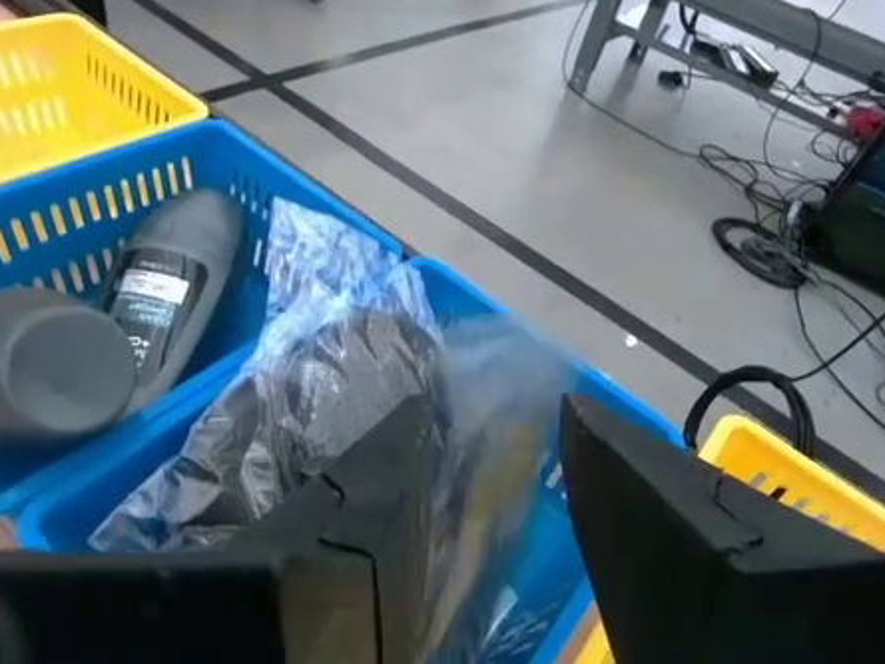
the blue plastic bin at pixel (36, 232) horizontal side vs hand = Left
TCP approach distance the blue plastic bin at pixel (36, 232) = 133 mm
